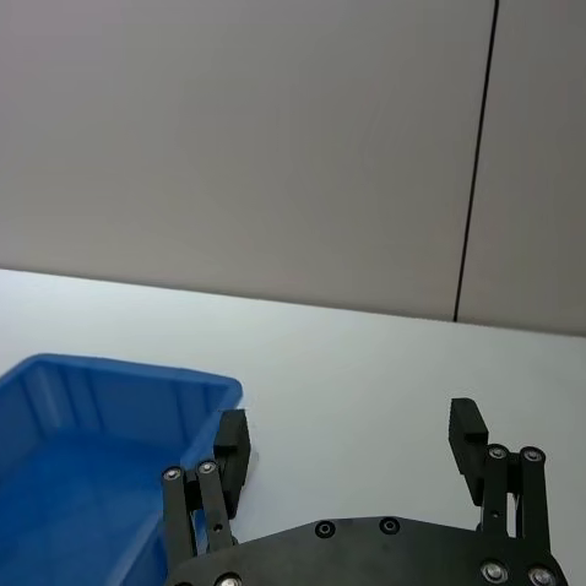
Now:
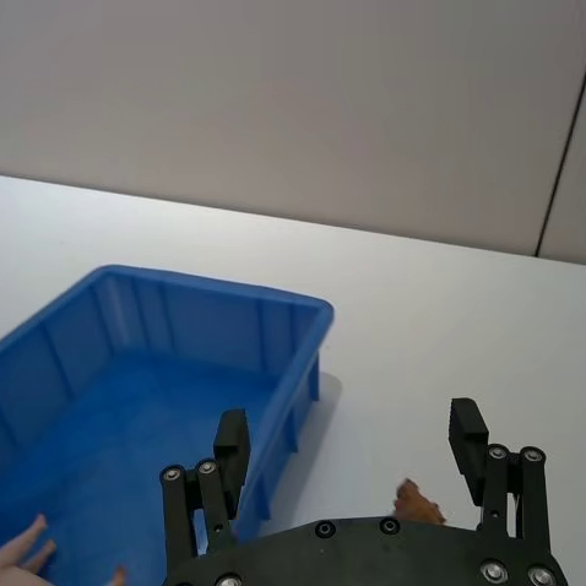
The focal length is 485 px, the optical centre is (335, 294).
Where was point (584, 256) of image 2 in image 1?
[495, 319]
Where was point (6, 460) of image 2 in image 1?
out of view
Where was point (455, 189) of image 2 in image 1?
[374, 263]
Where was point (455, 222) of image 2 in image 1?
[378, 293]
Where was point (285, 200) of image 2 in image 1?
[222, 279]
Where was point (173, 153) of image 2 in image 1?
[117, 240]
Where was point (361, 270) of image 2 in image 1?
[289, 343]
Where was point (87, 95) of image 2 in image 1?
[35, 190]
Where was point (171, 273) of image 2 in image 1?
[96, 360]
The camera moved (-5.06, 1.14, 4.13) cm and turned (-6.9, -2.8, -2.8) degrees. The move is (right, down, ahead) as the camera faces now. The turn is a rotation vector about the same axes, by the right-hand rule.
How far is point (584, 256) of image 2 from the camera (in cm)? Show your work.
Same point in image 1: (495, 319)
Lens distortion: small
Corrected for the turn = (495, 319) rotated by (6.9, 2.8, 2.8) degrees = (522, 269)
Shift in x = 522 - 584 = -62 px
Pixels from centre = 522 - 335 = 187 px
Depth = (focal length * move right - pixels from centre * move ahead) / shift = (485 * (-5.06) - 187 * 4.13) / (-62) = (-2454.1 - 772.31) / (-62) = -3226.41 / (-62) = 52.0 cm
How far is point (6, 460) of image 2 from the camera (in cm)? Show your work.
Same point in image 1: out of view, so can't triangulate
Estimated depth: about 27.8 cm
